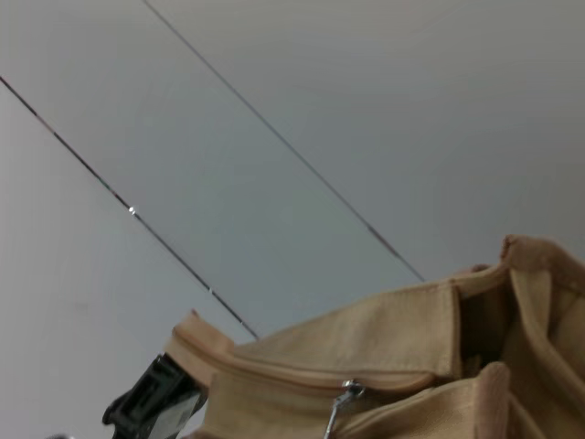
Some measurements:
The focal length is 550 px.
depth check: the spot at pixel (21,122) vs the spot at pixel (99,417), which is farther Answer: spot at pixel (21,122)
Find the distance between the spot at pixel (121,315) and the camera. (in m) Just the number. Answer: 0.874
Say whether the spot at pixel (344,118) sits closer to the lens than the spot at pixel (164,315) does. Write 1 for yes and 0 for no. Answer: 1
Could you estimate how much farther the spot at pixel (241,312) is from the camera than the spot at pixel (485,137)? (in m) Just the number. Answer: 0.436
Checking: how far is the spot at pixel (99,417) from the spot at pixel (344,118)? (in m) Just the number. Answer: 0.562
